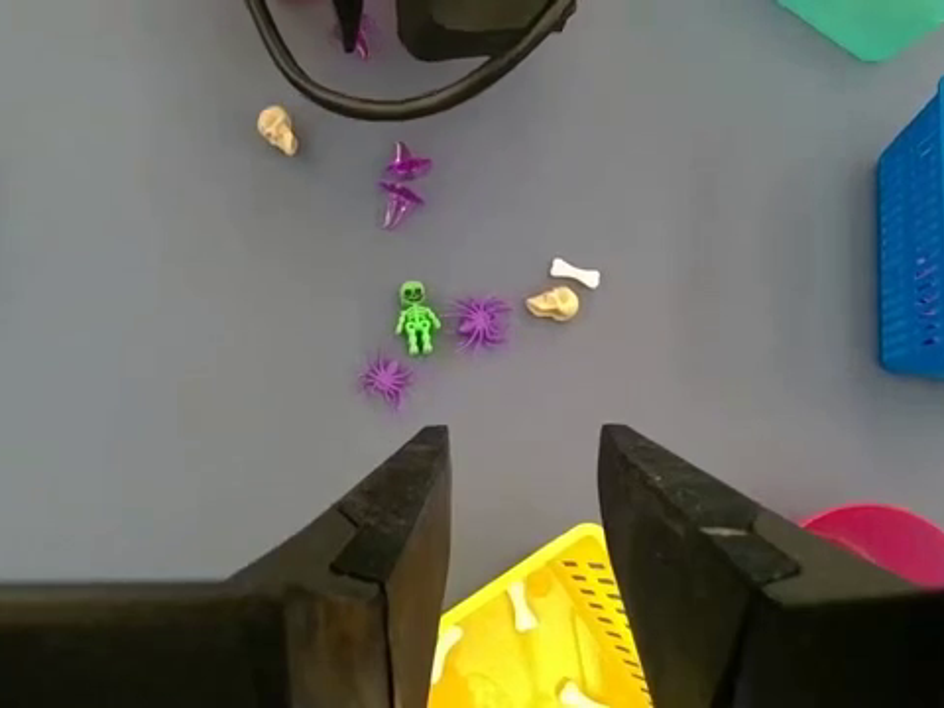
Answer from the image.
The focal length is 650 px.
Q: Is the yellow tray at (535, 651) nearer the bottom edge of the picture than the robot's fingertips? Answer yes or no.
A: yes
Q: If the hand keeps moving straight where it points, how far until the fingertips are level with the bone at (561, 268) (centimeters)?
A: 21.9
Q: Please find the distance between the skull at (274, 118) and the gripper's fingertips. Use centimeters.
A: 26.0
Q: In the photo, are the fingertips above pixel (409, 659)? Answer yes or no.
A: yes
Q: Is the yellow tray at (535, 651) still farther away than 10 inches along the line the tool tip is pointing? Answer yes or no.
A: no
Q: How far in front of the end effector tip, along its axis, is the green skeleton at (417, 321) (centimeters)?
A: 18.9
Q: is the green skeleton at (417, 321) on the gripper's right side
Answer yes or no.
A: no
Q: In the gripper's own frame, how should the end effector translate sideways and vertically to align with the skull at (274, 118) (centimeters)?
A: left by 10.5, then up by 5.2
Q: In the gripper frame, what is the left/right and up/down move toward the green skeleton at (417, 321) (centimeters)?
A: left by 3.5, then down by 3.7
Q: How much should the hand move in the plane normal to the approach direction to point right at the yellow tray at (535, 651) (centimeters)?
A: right by 1.8, then down by 17.1
